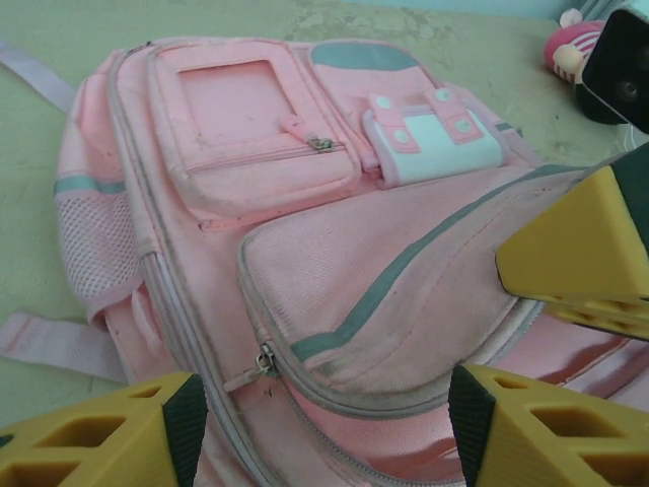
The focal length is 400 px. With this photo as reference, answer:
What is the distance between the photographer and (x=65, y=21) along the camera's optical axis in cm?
37.7

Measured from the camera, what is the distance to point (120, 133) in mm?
237

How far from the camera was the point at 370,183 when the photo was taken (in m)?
0.261

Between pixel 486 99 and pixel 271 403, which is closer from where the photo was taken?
pixel 271 403

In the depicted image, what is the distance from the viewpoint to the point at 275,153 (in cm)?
24.5

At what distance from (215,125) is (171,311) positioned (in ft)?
0.408

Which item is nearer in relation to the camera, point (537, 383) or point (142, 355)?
point (537, 383)

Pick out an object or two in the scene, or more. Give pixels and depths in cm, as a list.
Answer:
- backpack (335,254): 19.7 cm

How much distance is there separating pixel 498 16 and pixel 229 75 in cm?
60.3

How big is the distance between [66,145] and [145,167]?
0.240ft

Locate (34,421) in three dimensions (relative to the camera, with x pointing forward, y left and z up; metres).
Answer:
(0.069, 0.050, -0.031)

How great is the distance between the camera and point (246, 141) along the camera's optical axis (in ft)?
0.813

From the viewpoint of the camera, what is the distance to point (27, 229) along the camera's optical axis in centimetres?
26.4

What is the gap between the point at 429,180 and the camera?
26.5 cm

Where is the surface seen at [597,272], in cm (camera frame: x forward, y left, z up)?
(9.3, -6.6, -0.7)

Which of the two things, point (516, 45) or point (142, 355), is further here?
point (516, 45)

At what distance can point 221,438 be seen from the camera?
0.556ft

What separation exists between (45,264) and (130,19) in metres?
0.286
